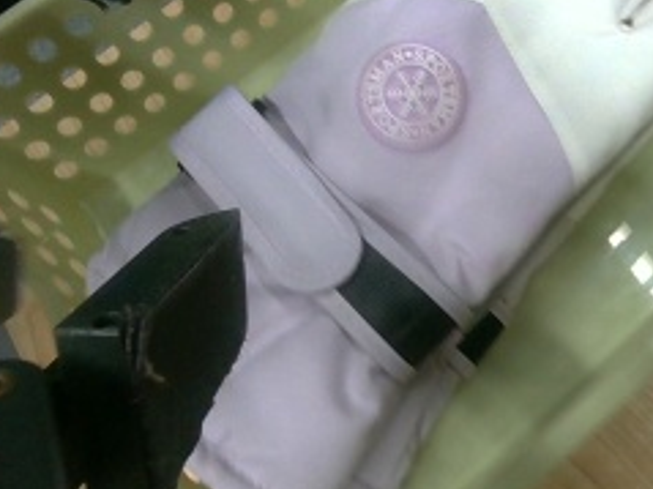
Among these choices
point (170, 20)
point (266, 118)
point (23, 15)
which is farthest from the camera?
point (170, 20)

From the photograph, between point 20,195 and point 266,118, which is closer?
point 266,118

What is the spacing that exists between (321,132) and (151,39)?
0.350ft

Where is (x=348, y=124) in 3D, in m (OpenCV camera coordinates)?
(0.006, -0.033, 0.163)

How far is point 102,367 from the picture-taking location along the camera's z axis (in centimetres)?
5.7

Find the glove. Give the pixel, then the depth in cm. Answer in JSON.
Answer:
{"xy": [430, 151], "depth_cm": 16.0}

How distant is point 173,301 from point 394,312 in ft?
0.298

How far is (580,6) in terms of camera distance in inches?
6.03

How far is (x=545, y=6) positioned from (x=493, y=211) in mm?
60

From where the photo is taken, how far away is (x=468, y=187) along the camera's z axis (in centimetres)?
15.6

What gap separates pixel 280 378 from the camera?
15.2 cm

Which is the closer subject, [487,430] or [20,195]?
[487,430]

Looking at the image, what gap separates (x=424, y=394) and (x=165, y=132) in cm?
16.5

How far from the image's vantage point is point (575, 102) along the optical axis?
0.150 meters

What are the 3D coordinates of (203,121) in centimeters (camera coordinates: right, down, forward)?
(-3.5, -3.5, 17.5)

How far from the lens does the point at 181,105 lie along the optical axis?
10.36 inches

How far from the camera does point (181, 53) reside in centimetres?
24.7

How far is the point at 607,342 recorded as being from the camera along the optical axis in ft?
0.619
